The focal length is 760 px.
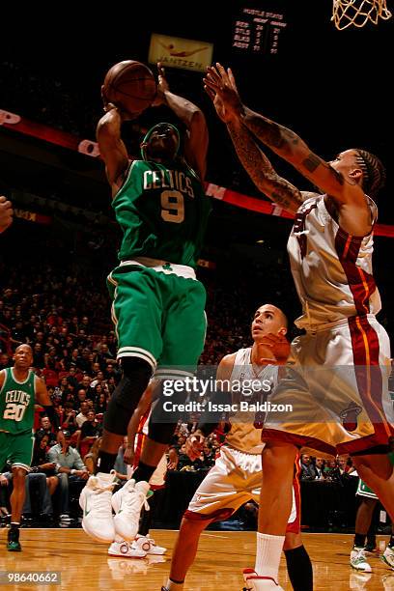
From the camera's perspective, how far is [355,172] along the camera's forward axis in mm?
3820

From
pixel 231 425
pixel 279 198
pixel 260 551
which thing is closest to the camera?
pixel 260 551

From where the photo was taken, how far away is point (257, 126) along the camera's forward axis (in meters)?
3.73

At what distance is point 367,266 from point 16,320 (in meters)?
11.5

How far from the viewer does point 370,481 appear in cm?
342

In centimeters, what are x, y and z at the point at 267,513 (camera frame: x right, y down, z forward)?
(31, 96, 336)

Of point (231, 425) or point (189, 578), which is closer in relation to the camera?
point (231, 425)

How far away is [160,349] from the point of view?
398cm

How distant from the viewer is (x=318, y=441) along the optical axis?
3520 millimetres

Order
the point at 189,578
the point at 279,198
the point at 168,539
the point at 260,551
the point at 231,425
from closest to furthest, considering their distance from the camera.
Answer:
the point at 260,551, the point at 279,198, the point at 231,425, the point at 189,578, the point at 168,539

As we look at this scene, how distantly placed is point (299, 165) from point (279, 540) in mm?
1698

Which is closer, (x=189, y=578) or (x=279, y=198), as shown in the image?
(x=279, y=198)

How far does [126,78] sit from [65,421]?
8044 mm

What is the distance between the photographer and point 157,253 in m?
4.18

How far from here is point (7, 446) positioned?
7.86 metres

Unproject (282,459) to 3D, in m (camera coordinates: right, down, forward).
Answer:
(0.39, 0.74, 3.43)

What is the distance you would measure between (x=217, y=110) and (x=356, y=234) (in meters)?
0.99

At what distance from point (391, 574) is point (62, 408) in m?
5.92

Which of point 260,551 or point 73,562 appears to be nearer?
point 260,551

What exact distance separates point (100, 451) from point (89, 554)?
373 cm

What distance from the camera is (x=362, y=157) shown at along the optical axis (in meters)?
3.85

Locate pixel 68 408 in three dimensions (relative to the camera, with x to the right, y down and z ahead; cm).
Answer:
(-197, 173, 1160)

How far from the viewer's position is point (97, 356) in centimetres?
1435
